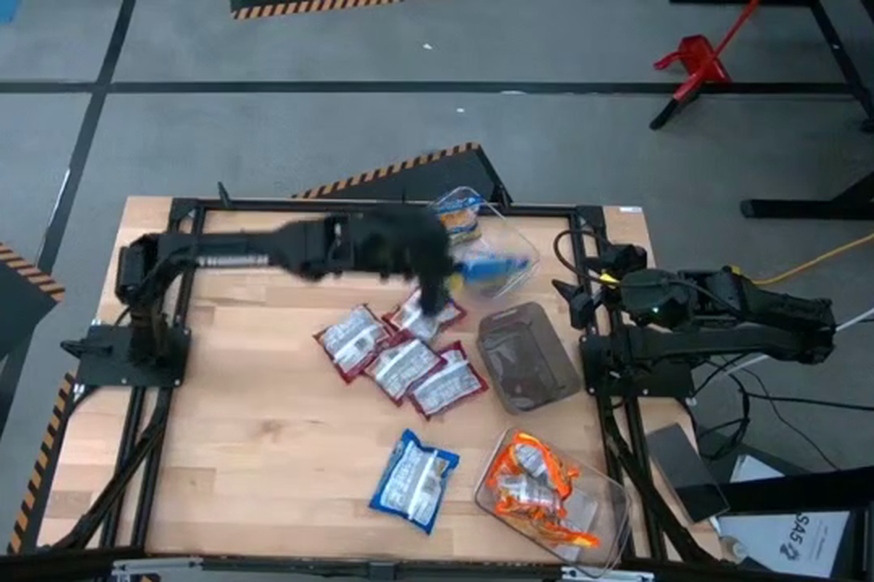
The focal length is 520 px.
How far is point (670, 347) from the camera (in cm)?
89.6
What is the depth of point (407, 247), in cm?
73.0
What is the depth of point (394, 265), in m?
0.73
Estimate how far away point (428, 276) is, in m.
0.77
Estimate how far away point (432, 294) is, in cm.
72.1
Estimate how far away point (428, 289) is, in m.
0.73
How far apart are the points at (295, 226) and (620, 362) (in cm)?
62.4
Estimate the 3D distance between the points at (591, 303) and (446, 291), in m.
0.25
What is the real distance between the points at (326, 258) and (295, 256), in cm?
4.0
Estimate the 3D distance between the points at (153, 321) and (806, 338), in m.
1.02
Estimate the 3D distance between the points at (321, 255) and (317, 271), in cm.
3.0
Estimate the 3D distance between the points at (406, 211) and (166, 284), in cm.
33.2
